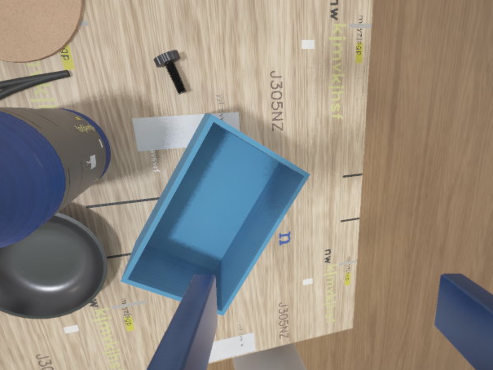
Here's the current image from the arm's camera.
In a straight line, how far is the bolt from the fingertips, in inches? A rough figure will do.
8 inches
